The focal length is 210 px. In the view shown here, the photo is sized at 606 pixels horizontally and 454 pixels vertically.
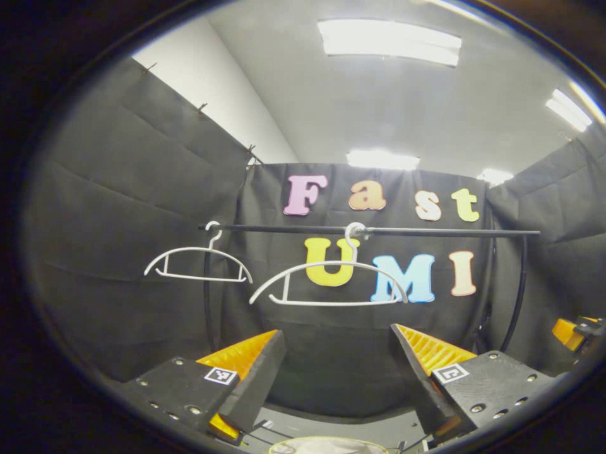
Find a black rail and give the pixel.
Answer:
[436, 232]

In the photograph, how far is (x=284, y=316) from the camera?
112.6cm

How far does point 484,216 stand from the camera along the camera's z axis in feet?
2.87

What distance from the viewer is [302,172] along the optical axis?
60.80 inches

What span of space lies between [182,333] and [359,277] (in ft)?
3.83

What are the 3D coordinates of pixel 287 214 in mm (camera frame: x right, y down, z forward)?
(-114, -101, 1461)

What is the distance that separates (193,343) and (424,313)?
1420mm

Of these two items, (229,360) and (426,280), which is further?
(426,280)

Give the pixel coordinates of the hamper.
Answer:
(328, 445)

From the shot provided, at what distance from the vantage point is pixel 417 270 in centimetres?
99.8

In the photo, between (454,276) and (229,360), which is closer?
(229,360)

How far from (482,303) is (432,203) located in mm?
818

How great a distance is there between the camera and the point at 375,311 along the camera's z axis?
99.3 cm

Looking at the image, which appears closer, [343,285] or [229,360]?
[229,360]

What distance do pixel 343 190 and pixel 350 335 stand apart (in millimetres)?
1064

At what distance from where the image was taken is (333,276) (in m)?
1.16

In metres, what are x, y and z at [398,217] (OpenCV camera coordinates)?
(0.558, -0.068, 1.085)

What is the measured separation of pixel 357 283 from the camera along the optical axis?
3.660ft

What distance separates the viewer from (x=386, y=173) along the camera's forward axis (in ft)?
4.04
